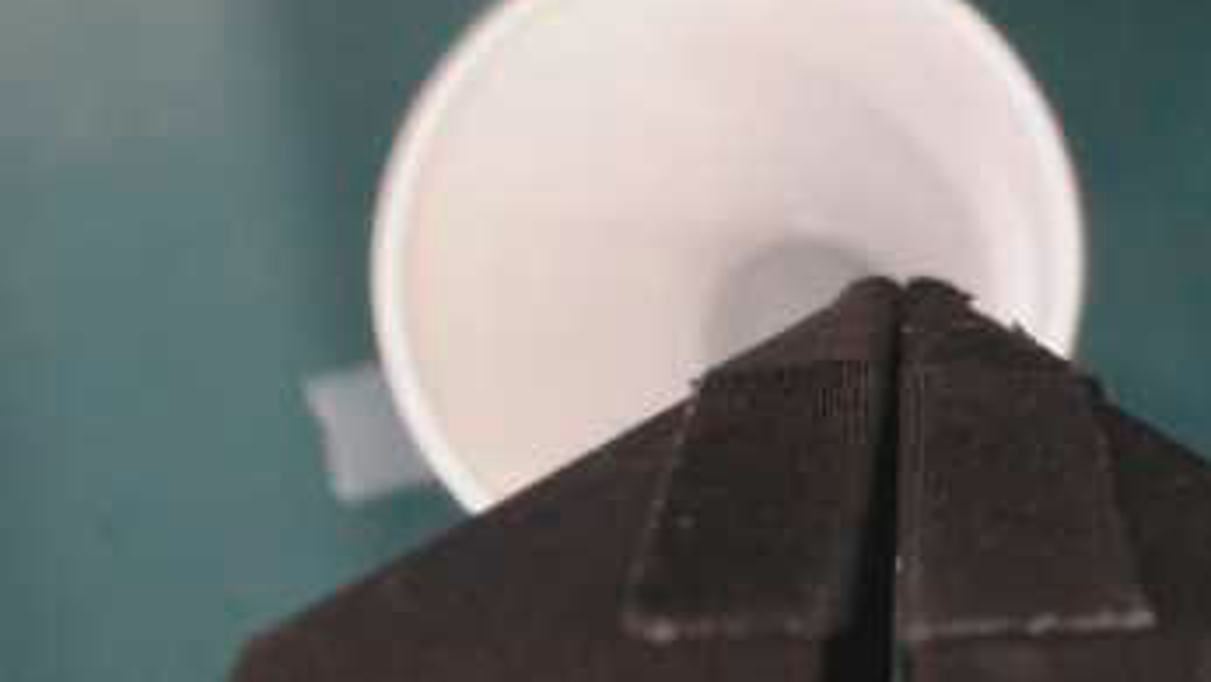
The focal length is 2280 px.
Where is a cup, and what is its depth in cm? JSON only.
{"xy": [673, 183], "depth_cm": 30.6}
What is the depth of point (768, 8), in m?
0.274
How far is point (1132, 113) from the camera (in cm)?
33.1
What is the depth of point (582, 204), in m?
0.294
